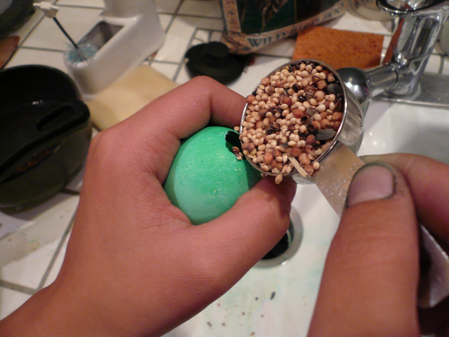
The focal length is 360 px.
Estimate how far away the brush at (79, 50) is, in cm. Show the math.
Edges: (35, 2), (88, 59)
Physical size across the view ≈ 9.6 cm
Size in pixels = sqrt((88 - 35)^2 + (59 - 2)^2) = 78 px
Depth = focal length * physical size / size in pixels = 360 * 9.6 / 78 = 44.3 cm
